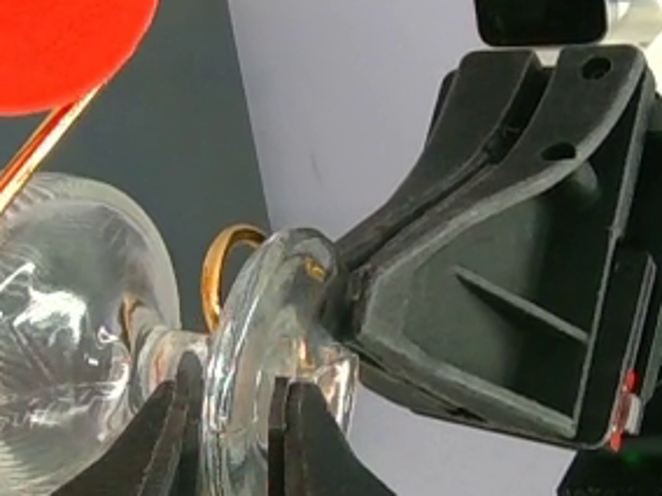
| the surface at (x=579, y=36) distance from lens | 11.0 inches. |
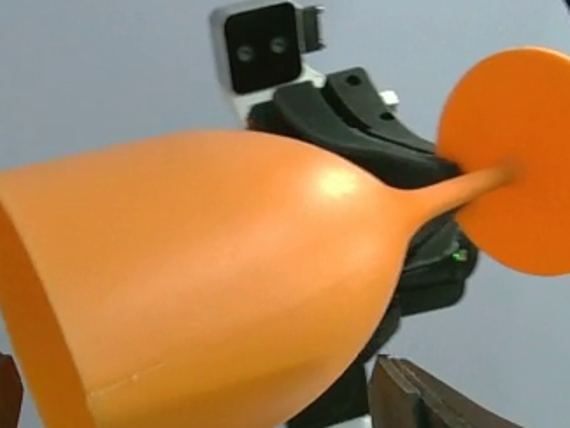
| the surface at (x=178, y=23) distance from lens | 31.4 inches. |
